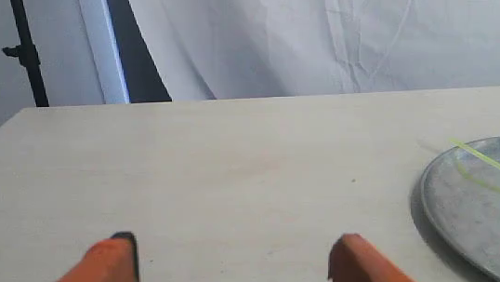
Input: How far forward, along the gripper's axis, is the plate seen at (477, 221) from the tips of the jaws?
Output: The forward offset of the plate seen at (477, 221) from the gripper's fingertips along the approach axis is 25 cm.
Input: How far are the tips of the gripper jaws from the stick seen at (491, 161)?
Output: The distance separating the stick seen at (491, 161) from the fingertips is 43 cm.
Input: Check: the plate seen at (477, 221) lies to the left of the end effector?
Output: Nope.
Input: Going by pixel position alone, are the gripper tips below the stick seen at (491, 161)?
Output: Yep.
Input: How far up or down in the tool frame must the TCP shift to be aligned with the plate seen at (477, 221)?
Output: The up/down offset of the plate seen at (477, 221) from the tool axis, in the gripper frame, is 13 cm down.
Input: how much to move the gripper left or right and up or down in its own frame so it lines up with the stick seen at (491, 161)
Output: The sideways and vertical offset from the gripper's axis to the stick seen at (491, 161) is 26 cm right and 11 cm down.
